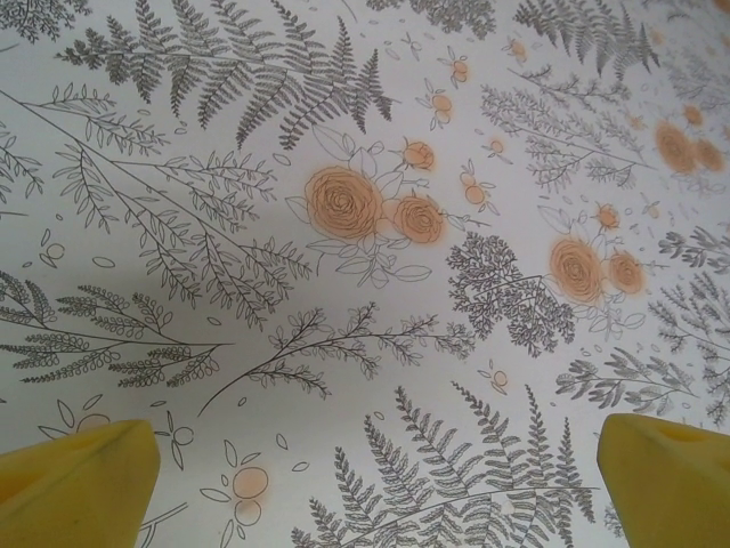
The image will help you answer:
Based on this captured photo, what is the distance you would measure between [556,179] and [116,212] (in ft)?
0.81

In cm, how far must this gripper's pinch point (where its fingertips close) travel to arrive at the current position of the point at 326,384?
9.6

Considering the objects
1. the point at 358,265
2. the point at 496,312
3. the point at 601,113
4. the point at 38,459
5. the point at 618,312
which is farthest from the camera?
the point at 601,113

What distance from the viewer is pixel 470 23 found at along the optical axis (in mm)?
300

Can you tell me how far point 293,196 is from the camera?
0.21 metres

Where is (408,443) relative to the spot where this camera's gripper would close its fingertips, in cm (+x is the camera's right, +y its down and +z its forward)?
(1.6, 3.9, 9.9)

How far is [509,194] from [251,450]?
195 millimetres

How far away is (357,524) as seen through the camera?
17.4cm

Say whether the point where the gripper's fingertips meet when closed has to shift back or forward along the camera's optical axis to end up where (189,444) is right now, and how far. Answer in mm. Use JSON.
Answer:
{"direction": "forward", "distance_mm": 68}

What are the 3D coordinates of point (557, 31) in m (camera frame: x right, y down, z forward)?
(0.144, -0.186, 0.336)

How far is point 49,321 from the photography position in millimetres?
158

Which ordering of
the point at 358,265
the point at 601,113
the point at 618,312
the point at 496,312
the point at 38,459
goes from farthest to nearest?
the point at 601,113
the point at 618,312
the point at 496,312
the point at 358,265
the point at 38,459

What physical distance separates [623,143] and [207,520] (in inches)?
13.65

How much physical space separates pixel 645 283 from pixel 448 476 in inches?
7.33

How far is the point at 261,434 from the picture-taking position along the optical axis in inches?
6.77

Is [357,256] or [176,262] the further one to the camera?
[357,256]

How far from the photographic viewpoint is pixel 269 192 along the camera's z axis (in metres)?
0.21

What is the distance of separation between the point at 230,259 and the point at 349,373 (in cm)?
7.1

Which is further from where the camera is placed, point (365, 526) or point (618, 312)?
point (618, 312)

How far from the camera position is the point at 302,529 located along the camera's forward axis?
166 mm

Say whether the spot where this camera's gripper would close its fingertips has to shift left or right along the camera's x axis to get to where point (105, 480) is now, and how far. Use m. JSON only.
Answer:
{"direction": "left", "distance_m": 0.048}

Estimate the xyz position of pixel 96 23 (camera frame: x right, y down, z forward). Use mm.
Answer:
(-124, -114, 200)

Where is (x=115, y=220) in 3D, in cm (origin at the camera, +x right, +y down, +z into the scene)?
(-10.1, -2.2, 17.7)

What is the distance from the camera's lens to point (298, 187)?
0.21 metres

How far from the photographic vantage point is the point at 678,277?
296 millimetres

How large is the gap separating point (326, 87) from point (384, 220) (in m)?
0.08

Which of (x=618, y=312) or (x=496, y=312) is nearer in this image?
(x=496, y=312)
